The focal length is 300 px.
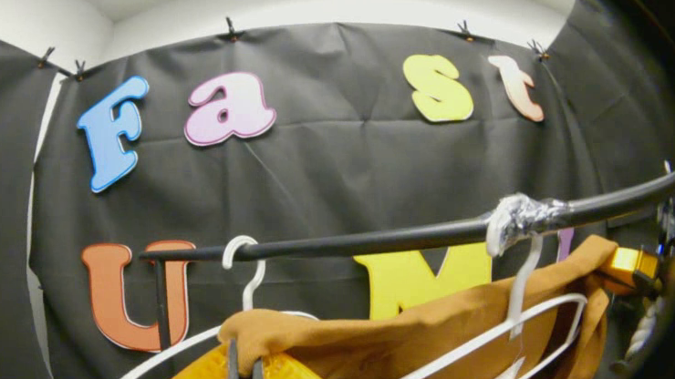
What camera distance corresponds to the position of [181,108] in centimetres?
60.3

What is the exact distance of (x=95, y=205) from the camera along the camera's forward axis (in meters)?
0.508

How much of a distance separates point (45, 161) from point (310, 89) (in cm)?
75.3

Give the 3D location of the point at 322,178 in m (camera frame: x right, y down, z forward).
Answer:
(-0.030, -0.026, 0.587)

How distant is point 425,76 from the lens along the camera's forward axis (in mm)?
690

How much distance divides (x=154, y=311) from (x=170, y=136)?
0.454 m

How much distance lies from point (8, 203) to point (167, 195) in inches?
17.11

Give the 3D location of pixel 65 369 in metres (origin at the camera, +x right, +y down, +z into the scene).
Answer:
(-0.648, 0.530, 0.350)

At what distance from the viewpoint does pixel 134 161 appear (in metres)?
0.544

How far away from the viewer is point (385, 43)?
2.359 ft

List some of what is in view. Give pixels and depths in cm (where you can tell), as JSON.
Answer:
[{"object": "black rail", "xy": [358, 240], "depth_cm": 19.5}, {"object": "white hanger", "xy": [472, 349]}, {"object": "brown garment", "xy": [424, 354], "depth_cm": 14.7}]

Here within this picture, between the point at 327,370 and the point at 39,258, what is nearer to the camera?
the point at 327,370

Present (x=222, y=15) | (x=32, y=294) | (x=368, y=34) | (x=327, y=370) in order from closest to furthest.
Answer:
(x=327, y=370), (x=32, y=294), (x=368, y=34), (x=222, y=15)

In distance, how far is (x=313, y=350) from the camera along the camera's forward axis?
0.419 ft

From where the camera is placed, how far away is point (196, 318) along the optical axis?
470 mm

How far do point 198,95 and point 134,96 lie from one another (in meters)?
0.185

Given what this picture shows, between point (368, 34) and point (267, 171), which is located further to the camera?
point (368, 34)

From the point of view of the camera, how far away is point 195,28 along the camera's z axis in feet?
3.941
